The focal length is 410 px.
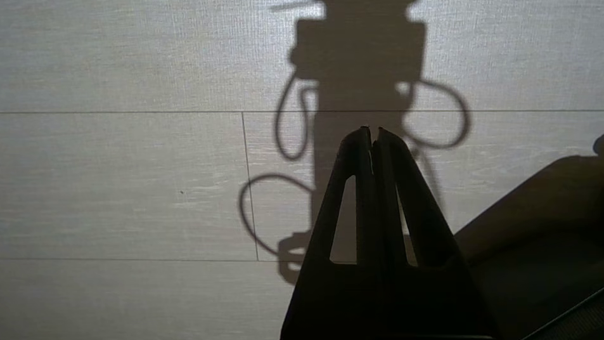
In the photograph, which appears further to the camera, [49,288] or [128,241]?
[49,288]

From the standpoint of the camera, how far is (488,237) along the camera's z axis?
48.7 cm

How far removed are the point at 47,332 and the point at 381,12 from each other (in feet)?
2.06

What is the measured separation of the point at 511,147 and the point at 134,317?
0.54 meters

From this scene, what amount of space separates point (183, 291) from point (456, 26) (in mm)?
463

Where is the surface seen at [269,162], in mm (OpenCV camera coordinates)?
(-35, -9, 471)

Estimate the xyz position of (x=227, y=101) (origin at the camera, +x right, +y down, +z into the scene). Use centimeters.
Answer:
(-7.9, -7.4, 44.6)

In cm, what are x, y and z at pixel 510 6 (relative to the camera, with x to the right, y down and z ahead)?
(20.1, -15.8, 37.8)

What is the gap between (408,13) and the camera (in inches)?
15.38

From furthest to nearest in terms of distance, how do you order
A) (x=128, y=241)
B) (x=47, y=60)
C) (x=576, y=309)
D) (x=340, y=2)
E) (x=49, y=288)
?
(x=49, y=288) → (x=128, y=241) → (x=47, y=60) → (x=340, y=2) → (x=576, y=309)

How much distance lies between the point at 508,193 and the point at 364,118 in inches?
7.54

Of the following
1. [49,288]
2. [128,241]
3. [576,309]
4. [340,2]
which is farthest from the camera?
[49,288]

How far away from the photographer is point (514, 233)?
0.48 m

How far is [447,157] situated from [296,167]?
17.0 centimetres

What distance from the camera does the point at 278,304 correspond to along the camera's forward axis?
1.833 ft

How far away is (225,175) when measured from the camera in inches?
19.03

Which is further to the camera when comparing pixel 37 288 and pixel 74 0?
pixel 37 288

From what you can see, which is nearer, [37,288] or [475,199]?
[475,199]

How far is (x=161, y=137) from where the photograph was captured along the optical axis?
1.545ft

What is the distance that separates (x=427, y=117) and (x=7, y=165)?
0.49 meters

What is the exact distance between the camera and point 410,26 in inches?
15.57

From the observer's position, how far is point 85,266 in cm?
56.2

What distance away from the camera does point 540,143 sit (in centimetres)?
43.2
